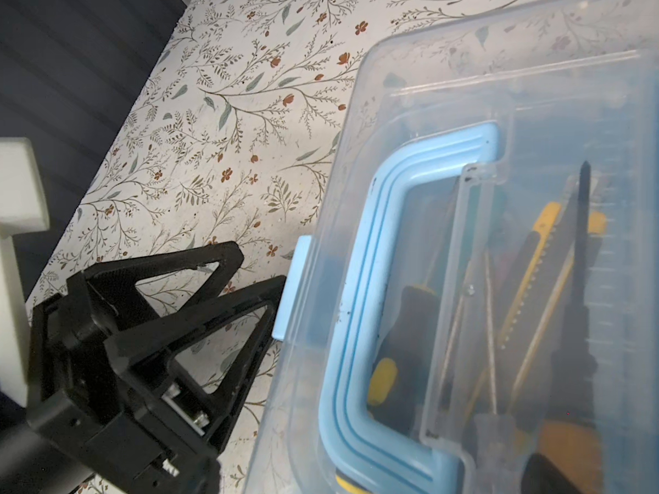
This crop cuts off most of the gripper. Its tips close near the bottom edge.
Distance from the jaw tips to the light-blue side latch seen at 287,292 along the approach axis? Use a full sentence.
Moving straight along its axis, the tool tip reaches the level of the light-blue side latch seen at 287,292 after 0.092 m.
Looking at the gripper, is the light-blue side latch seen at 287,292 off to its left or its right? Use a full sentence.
The light-blue side latch seen at 287,292 lies to the gripper's left.
